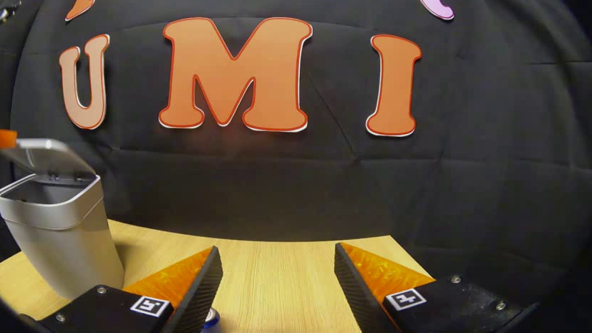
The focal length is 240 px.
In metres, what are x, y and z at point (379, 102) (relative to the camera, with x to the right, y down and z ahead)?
(0.206, -0.172, 0.511)

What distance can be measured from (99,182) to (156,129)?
215 mm

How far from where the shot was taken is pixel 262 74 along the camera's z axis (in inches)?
18.06

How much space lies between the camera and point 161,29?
39.5 centimetres

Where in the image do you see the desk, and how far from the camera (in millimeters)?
(275, 262), 534 millimeters

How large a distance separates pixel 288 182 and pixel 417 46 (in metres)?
0.55

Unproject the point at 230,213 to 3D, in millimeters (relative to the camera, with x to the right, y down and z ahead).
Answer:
(-170, 142, 573)

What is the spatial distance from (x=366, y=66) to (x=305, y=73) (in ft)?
0.51

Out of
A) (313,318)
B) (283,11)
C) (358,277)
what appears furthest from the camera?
(283,11)

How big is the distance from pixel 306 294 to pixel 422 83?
651 millimetres

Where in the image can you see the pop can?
(212, 330)

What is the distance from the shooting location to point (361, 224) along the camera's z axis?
632mm

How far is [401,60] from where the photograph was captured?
0.49 meters

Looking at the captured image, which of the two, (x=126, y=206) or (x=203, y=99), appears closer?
(x=203, y=99)

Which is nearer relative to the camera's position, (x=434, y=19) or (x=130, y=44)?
(x=130, y=44)

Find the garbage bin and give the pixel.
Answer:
(60, 233)

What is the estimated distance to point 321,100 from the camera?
0.49 m

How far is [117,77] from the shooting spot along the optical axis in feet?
1.34

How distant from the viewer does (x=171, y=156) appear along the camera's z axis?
0.50 metres

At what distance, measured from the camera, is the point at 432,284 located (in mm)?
78
